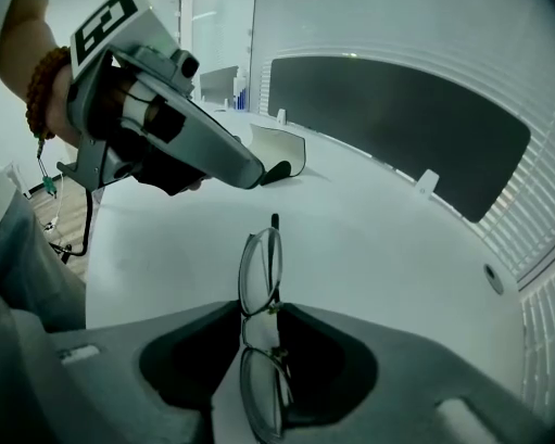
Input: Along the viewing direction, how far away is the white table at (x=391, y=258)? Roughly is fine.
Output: 171 mm
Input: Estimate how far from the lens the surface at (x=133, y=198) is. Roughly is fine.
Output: 191 mm
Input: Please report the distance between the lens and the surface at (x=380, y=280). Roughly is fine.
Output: 150 mm
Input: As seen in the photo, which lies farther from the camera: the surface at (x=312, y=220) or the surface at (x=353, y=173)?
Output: the surface at (x=353, y=173)
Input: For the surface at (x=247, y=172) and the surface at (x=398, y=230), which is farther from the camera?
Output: the surface at (x=398, y=230)
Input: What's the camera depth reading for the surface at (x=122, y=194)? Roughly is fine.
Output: 193 mm
